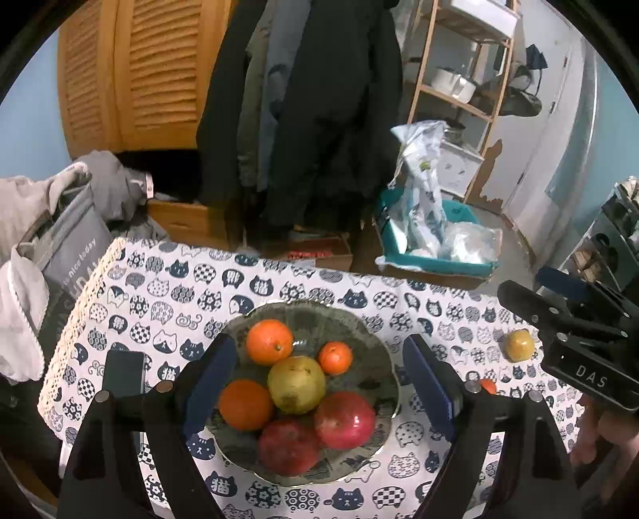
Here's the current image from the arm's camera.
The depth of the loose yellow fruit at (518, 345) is 34 centimeters.
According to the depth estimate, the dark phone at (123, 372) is 25 centimeters from the camera.
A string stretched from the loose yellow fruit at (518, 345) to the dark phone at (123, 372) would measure 67 centimeters.
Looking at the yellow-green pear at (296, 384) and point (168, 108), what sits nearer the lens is the yellow-green pear at (296, 384).
